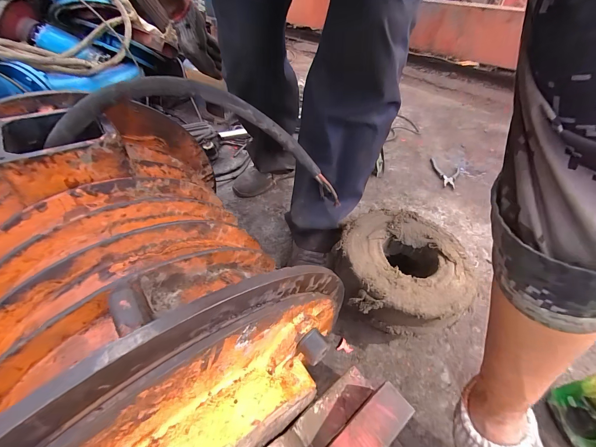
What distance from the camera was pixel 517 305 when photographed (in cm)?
22.1

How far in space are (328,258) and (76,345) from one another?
1.650 ft

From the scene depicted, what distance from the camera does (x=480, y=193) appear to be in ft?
3.06

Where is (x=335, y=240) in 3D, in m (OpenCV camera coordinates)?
(0.089, 0.042, 0.631)

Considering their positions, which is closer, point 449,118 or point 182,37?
point 182,37

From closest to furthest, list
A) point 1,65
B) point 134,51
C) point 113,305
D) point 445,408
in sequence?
1. point 113,305
2. point 445,408
3. point 1,65
4. point 134,51

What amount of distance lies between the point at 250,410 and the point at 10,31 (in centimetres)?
117.2

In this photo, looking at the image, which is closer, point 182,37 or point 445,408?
point 445,408

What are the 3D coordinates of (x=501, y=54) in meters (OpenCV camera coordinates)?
(1.019, -0.842, 1.307)

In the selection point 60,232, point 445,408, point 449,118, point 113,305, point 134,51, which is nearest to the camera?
point 113,305

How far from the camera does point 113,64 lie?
84.5 centimetres

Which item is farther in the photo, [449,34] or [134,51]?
[449,34]

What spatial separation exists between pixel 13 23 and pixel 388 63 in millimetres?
1086

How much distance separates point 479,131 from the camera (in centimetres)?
127.7

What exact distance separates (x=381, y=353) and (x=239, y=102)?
51.2cm

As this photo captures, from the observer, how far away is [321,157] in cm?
47.5

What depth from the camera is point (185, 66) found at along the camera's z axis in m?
1.01

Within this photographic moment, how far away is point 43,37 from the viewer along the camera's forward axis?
802 millimetres

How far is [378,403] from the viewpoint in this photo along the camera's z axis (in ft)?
0.86

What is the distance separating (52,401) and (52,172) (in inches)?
8.93

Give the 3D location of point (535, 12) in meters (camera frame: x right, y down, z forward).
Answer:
(0.141, -0.126, 0.156)

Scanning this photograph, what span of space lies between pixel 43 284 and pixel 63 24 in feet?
3.61

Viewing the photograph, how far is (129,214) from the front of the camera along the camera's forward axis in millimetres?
259
